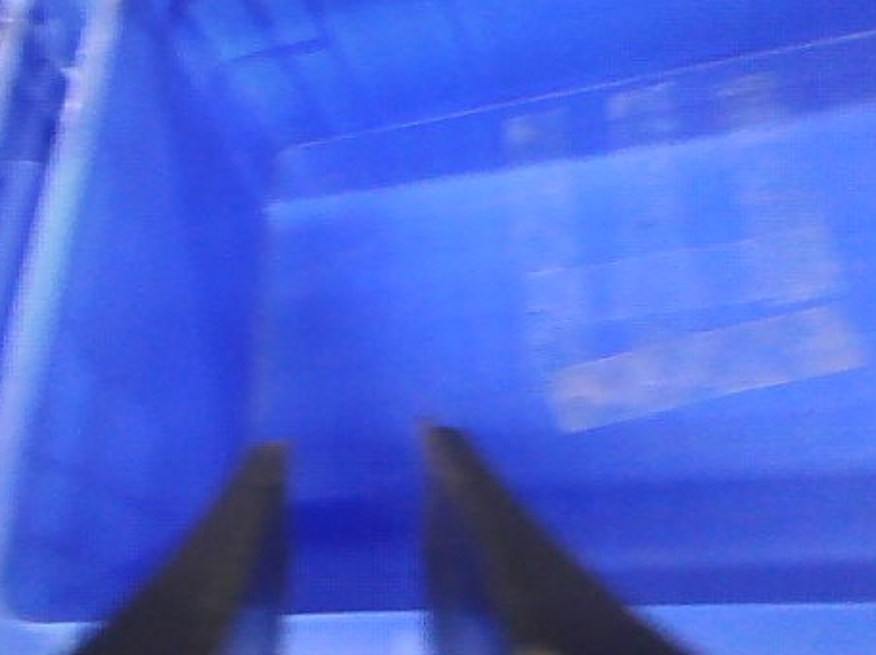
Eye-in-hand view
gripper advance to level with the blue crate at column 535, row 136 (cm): 40
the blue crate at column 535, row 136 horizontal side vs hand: right
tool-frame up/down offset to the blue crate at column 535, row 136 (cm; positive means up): -5
